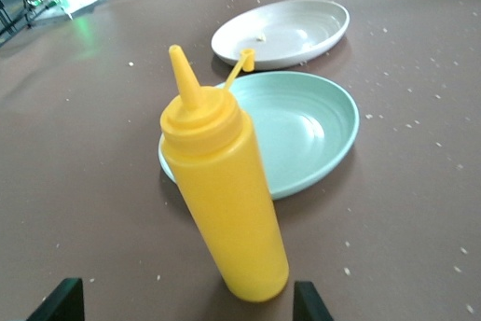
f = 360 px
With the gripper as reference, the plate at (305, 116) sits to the right.
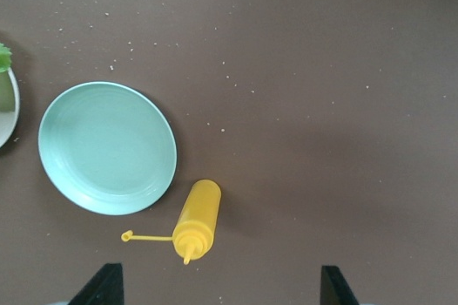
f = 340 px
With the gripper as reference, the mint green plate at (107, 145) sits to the left.
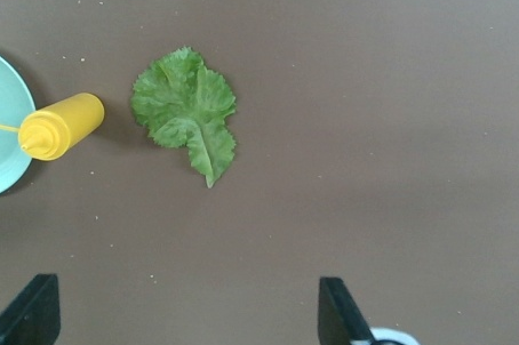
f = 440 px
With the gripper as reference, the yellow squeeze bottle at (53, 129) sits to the left.
